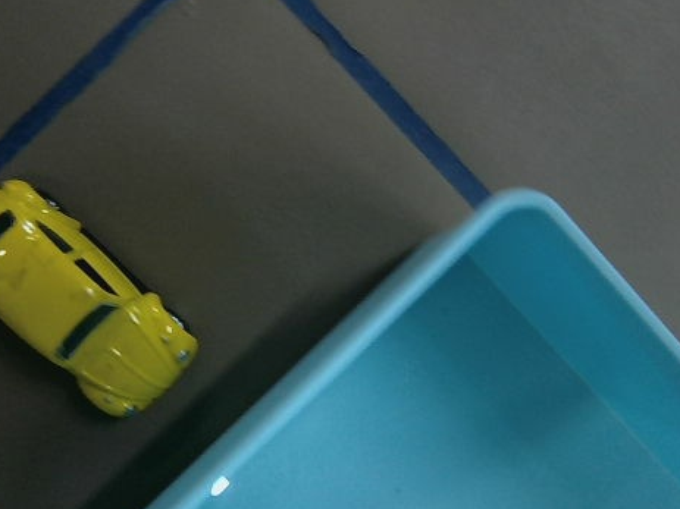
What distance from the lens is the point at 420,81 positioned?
0.974 ft

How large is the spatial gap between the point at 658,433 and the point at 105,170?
0.257 metres

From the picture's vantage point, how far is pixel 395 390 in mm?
296

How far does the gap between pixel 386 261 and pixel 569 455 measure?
0.119 meters

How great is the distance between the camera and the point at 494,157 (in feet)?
0.983

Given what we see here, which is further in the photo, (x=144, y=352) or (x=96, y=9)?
(x=96, y=9)

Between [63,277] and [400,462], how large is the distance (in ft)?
0.530

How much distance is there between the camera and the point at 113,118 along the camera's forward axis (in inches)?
11.32

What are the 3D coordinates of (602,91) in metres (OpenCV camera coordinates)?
(0.114, -0.070, 0.303)

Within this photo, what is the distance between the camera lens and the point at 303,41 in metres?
0.293

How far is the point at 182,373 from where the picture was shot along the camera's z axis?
29.0 centimetres

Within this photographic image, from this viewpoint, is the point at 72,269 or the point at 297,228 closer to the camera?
the point at 72,269

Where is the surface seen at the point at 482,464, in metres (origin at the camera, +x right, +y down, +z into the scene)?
(0.063, 0.093, 0.300)

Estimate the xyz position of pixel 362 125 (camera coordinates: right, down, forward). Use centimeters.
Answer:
(0.9, -5.5, 29.5)

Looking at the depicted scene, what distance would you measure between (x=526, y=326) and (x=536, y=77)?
0.355ft

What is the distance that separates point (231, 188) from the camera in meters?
0.291

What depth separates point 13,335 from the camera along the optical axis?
285 mm

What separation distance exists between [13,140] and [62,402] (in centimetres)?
11.4

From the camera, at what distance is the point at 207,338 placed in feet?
0.952

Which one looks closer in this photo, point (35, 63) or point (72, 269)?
point (72, 269)

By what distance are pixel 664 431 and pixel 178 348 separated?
199mm
